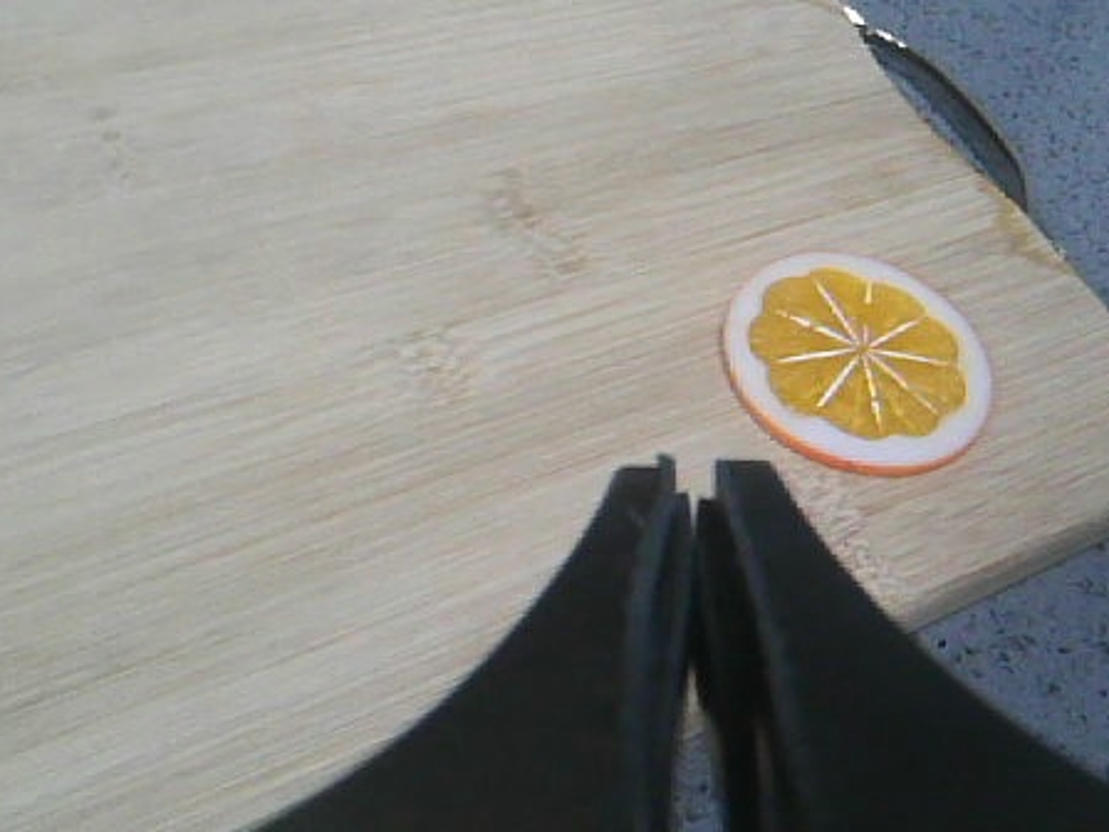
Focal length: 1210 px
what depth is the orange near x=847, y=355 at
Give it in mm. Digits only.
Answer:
258
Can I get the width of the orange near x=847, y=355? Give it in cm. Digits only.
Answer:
5.8
